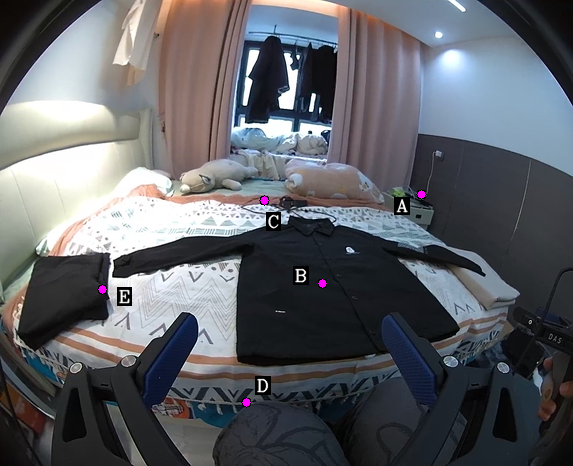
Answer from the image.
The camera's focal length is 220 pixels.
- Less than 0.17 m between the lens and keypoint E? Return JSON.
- {"value": false}
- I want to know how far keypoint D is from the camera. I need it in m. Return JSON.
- {"value_m": 0.32}
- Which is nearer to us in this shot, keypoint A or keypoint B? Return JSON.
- {"value": "keypoint B"}
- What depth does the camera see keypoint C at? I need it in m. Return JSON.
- {"value_m": 1.23}
